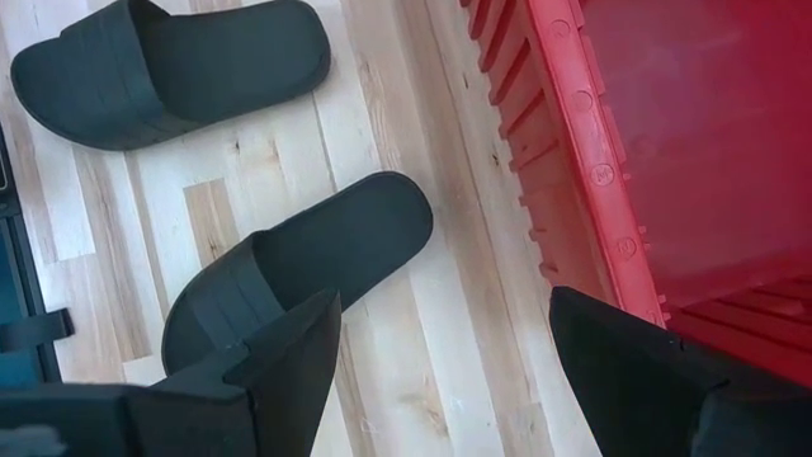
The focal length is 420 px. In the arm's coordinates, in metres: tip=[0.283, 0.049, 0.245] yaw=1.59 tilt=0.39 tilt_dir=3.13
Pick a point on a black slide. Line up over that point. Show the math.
Black slide: at (343, 245)
Spot straight below the gripper: (415, 261)
Error right in the picture ≈ -0.060 m
Error up in the picture ≈ 0.013 m
Picture right, in the arm's axes = (cos(yaw), sin(yaw)) = (cos(1.59), sin(1.59)) = (-0.019, 1.000)
Picture up, in the arm's axes = (-sin(yaw), cos(yaw)) = (-1.000, -0.019)
Move = error right × picture right + error up × picture up = -0.060 × (-0.019, 1.000) + 0.013 × (-1.000, -0.019) = (-0.012, -0.060) m
Target = tip + move = (0.283, 0.049) + (-0.012, -0.060) = (0.271, -0.011) m
Distance to move = √((-0.012)² + (-0.060)²) = 0.061 m
Already lined up (within 0.02 m)? 0.061 ≥ 0.02, so no
